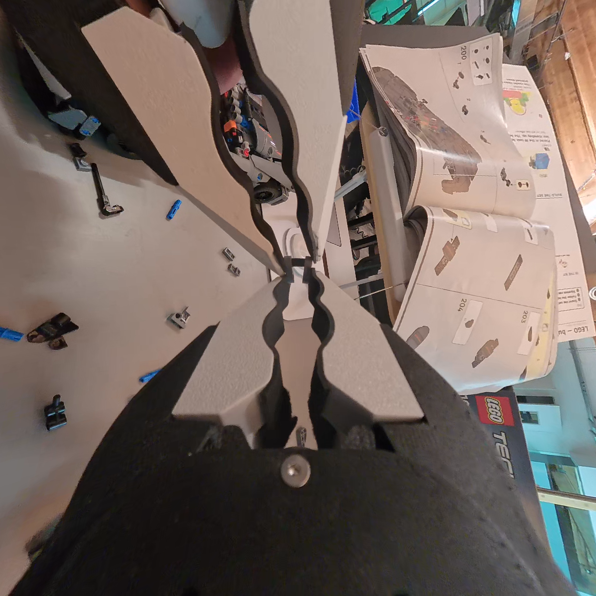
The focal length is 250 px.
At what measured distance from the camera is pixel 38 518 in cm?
14.5

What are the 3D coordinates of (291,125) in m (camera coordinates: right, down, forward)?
(-0.002, -0.060, 0.087)

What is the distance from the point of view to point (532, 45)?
189.87 inches

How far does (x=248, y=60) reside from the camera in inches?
3.06

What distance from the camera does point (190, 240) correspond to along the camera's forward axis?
0.859ft

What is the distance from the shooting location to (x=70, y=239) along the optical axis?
18.0cm

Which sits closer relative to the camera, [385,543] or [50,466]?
[385,543]

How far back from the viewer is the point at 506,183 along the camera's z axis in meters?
0.31

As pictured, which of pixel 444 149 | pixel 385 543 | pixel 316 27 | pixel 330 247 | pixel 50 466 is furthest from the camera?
pixel 330 247

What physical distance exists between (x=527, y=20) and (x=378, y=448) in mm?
7794

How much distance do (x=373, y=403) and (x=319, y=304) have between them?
4.6 cm

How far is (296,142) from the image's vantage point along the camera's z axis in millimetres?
90

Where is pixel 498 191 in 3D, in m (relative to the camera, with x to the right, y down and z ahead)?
(0.245, -0.131, 0.305)

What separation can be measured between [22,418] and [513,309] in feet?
1.46

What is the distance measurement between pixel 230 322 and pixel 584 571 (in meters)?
7.51

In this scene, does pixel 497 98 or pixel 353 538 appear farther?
pixel 497 98

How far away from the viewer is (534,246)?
295mm
